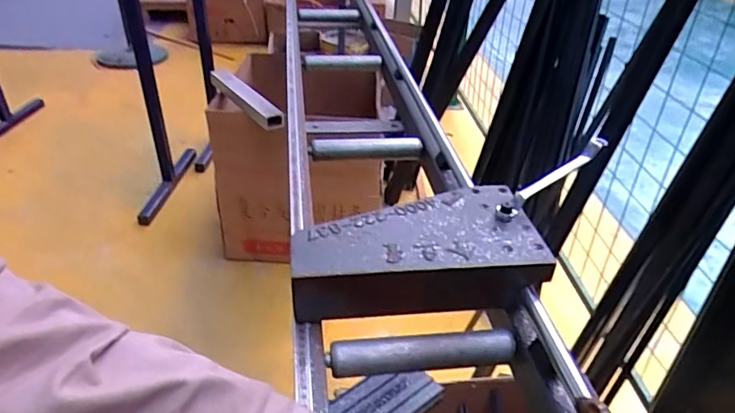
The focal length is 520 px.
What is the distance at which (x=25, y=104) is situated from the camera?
2.42 meters

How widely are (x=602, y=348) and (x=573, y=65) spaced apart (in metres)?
0.76

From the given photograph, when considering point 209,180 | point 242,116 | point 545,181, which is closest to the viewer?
point 545,181

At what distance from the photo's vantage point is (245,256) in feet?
5.53

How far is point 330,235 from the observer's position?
0.56 meters

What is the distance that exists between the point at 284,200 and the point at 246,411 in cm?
118.1

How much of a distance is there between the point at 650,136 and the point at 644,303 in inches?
14.31

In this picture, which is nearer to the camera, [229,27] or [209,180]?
[209,180]

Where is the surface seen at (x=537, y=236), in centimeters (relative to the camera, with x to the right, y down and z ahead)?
(18.6, 3.3, 57.2)

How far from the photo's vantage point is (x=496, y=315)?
22.52 inches

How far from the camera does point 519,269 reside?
537 mm

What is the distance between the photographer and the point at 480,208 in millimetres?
626

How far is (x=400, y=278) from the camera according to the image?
20.82 inches

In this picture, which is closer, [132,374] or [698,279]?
[132,374]

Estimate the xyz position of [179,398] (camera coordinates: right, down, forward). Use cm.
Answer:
(-8.8, 9.0, 24.2)

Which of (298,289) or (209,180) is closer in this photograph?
(298,289)

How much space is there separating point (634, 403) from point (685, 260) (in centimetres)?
39.2

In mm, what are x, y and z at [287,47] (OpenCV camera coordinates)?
(-193, -382, 1251)

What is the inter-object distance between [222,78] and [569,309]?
1.17 metres

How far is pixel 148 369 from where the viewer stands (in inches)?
9.89

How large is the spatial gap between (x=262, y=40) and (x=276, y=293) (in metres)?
1.53

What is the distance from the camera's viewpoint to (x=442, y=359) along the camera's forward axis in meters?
0.53

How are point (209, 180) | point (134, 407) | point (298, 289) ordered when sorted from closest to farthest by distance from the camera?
1. point (134, 407)
2. point (298, 289)
3. point (209, 180)
